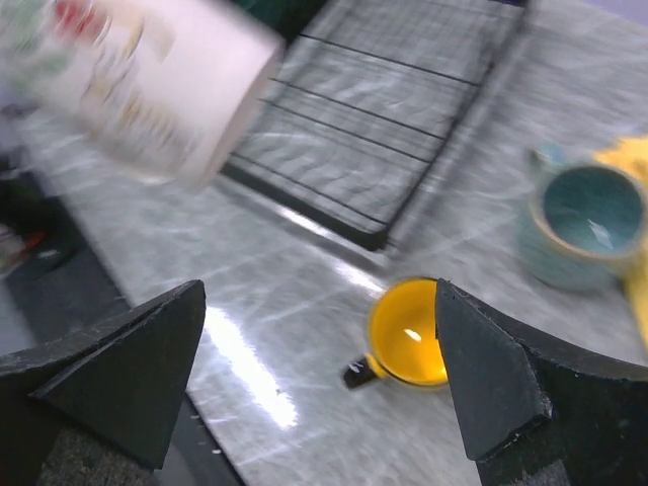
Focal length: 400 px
[request] A lid slides in horizontally and hides the small teal cup at 583,218 only after hiding the yellow cup at 401,326. From which side of the image does it enter: left or right? Return JSON.
[reply] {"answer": "left"}
[request] Measuring the gap starting at the gripper and ending at the yellow cup at 401,326, which direction would the ruler point, from the camera's view, left or right? Return JSON.
[reply] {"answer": "right"}
[request] When listing objects in order starting from the image's left edge, does the small teal cup at 583,218 come before or after the gripper? Return JSON.
[reply] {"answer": "after"}
